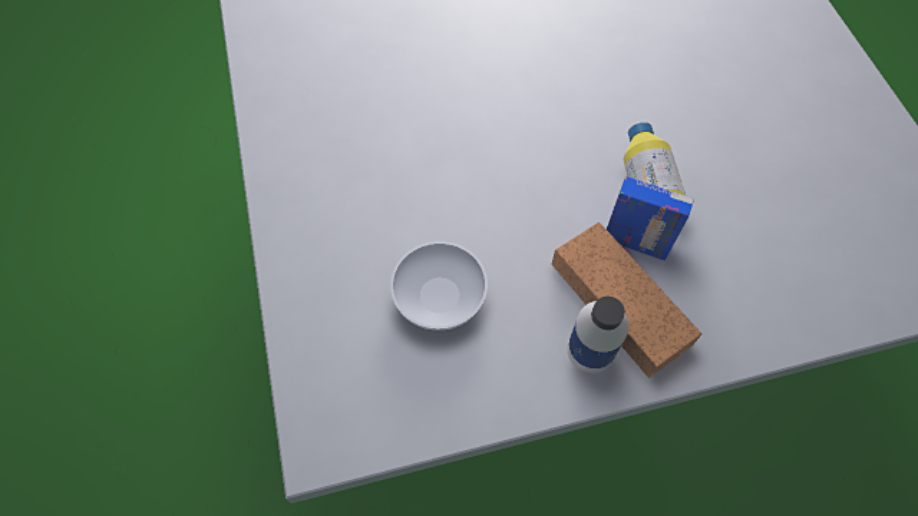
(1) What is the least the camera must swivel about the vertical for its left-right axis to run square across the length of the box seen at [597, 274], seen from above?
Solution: 35 deg
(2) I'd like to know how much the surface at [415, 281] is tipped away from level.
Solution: 30 deg
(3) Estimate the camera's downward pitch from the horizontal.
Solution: 62 deg
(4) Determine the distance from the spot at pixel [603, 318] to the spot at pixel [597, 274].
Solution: 110 mm
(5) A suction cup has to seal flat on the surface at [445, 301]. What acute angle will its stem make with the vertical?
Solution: 0 deg
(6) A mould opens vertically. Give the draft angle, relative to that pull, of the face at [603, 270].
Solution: 90 deg
